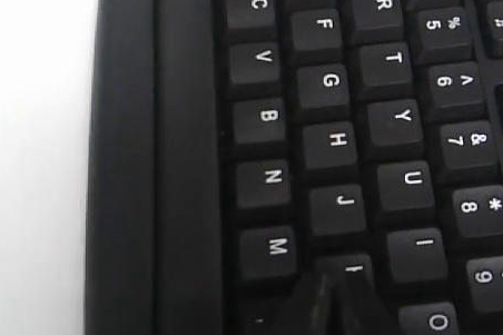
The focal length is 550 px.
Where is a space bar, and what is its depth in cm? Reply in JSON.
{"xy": [189, 276], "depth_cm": 13.9}
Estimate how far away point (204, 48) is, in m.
0.161
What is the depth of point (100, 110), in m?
0.161
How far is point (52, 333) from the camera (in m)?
0.151
